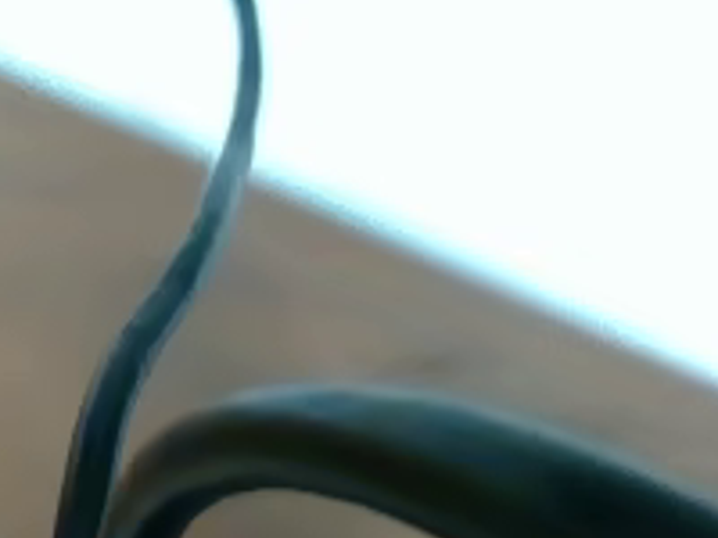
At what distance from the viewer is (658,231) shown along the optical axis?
1.969 feet

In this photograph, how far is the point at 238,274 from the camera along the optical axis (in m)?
0.548

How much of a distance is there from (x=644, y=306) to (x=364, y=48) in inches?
7.76

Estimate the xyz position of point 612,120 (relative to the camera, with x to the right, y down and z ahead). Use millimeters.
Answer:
(105, -63, 564)

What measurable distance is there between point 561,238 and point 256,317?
16.3 centimetres

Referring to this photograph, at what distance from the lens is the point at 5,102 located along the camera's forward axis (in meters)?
0.554

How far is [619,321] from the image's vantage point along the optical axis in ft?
2.101

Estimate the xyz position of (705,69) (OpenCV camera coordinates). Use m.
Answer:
(0.137, -0.080, 0.543)

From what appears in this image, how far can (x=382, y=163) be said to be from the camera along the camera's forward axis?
59.7 cm

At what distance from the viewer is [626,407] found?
604mm

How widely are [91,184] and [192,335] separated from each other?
0.092m

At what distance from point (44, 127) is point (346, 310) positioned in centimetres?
16.8

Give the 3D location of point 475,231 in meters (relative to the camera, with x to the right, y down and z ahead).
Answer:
(0.053, -0.017, 0.616)

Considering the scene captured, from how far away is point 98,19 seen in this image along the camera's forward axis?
0.565 meters

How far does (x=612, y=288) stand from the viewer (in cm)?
62.8

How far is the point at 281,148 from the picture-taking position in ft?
1.969
